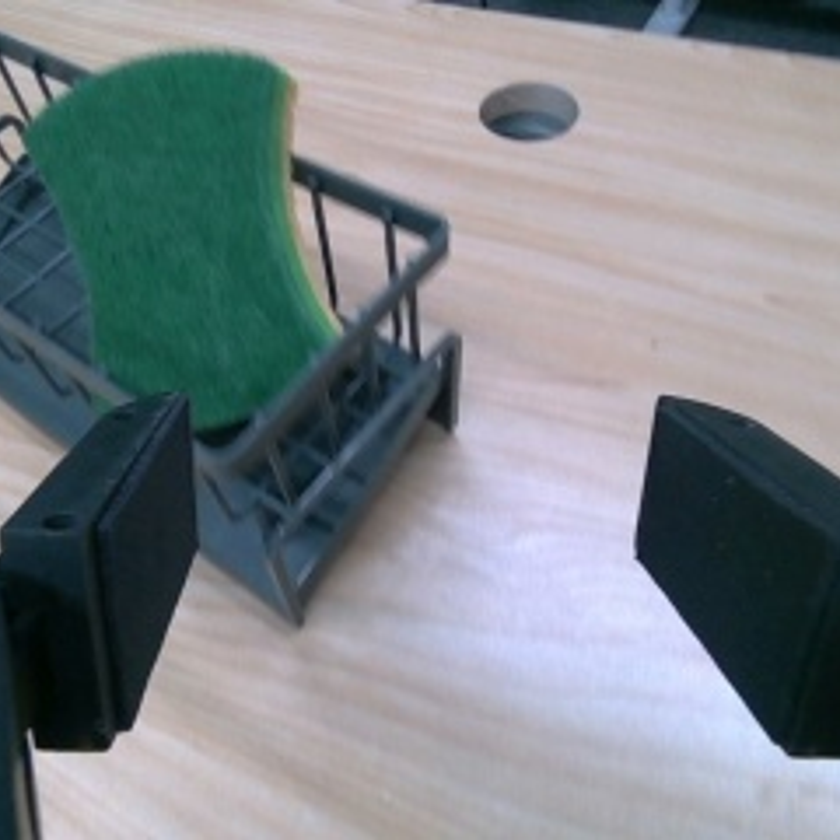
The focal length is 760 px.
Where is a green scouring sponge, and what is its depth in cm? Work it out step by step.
Pixel: (159, 148)
Edge pixels: (87, 273), (293, 207)
Size in pixels = √((293 - 87)² + (273 - 207)²) = 216 px
Physical size ≈ 6.2 cm
Distance = focal length × physical size / size in pixels = 760 × 6.2 / 216 = 21.8 cm
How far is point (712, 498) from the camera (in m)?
0.084
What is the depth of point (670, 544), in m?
0.093
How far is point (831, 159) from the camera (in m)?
0.344
